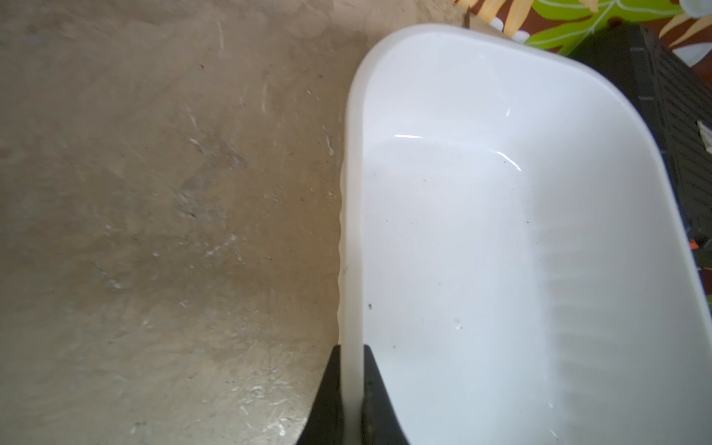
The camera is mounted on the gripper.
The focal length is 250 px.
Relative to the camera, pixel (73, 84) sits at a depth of 14.9cm.
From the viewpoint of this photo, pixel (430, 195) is 15.5cm away.
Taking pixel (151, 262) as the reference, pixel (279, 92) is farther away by 5.0cm.
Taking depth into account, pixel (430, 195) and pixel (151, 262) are 17.2cm apart.
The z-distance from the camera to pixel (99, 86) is 15.4cm.
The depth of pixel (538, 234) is 16.6cm.
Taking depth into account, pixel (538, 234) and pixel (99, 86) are 29.4cm apart.
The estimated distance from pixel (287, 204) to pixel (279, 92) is 8.5cm.
